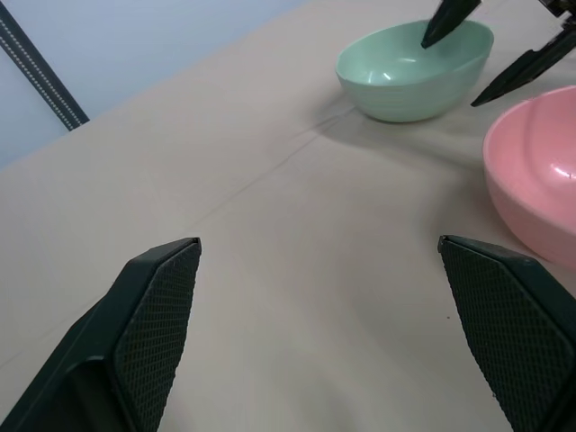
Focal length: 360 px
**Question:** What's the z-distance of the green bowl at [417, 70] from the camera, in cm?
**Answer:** 37.3 cm.

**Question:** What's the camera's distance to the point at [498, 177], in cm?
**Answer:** 19.7 cm.

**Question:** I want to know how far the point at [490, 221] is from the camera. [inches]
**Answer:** 8.8 in.

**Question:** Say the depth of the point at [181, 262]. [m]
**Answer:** 0.085 m.

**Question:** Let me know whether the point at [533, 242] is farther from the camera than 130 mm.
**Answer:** Yes.

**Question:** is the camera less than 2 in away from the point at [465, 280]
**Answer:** No.

